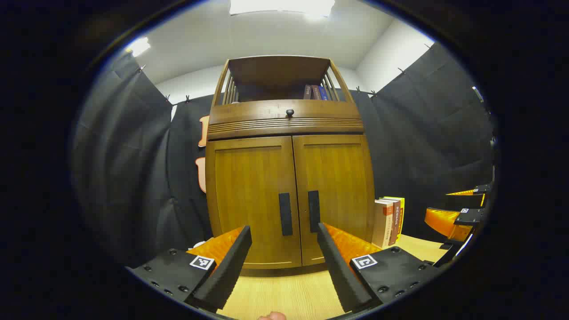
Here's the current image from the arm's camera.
Identify whichever of the spot at pixel column 241, row 114 and the shoe cabinet located at column 289, row 196 lies farther from the camera. -> The spot at pixel column 241, row 114.
In this picture, how far from the camera is the spot at pixel column 204, row 110 (mm)? -> Around 1022 millimeters.
Let me know the depth of the small dark knob located at column 290, row 113. In mm, please. -> Around 430 millimeters.
Is the separation between the spot at pixel column 177, row 213 and the camera under 2000 millimeters? -> Yes.
Quick one: depth of the spot at pixel column 358, row 76 (mm)? -> Around 1679 millimeters.
Out of the spot at pixel column 371, row 102 and the spot at pixel column 383, row 236, which one is the farther away? -> The spot at pixel column 371, row 102.
I want to know how far the spot at pixel column 258, row 243 is from the camera. In mm, please. -> Around 368 millimeters.
What's the spatial distance between the spot at pixel column 258, row 243 and the small dark knob located at column 290, row 113 (mm)? -> Around 477 millimeters.
